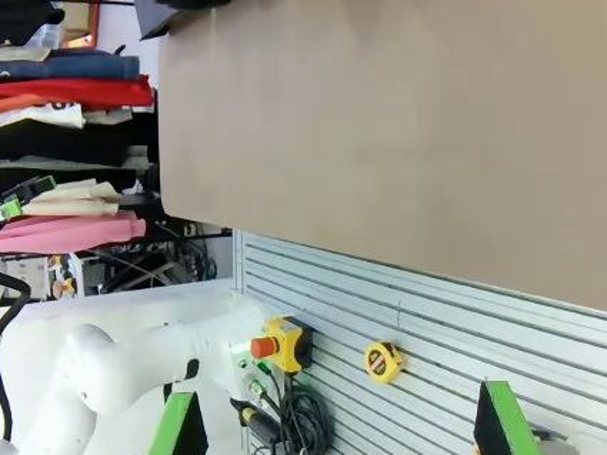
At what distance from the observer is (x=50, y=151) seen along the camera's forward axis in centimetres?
170.8

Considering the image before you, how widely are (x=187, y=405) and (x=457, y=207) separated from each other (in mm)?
379

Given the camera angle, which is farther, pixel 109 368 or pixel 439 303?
pixel 109 368

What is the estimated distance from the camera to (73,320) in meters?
1.839

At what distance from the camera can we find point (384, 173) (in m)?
0.534

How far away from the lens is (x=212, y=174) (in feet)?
2.909

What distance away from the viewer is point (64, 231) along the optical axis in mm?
1805

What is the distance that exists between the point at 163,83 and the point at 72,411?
0.685 m

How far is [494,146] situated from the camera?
1.369 ft

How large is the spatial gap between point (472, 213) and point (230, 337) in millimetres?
658

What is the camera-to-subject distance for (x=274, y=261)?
1.011 m

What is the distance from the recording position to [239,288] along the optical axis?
3.741ft

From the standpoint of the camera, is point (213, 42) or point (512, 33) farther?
point (213, 42)

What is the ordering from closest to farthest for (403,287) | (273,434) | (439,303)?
(439,303) → (403,287) → (273,434)

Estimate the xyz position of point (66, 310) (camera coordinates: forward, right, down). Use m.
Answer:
(1.863, -0.927, 0.314)

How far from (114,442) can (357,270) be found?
1571mm

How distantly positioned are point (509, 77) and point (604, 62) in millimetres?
89

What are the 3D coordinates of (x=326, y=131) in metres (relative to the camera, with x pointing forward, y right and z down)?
(0.611, 0.027, -0.114)

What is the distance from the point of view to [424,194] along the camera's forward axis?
0.491 meters

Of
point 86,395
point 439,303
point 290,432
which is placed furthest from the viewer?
point 290,432

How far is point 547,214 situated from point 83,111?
1.761 meters

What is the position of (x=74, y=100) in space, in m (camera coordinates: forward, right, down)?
(1.724, -0.831, -0.464)

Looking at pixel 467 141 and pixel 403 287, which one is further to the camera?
pixel 403 287
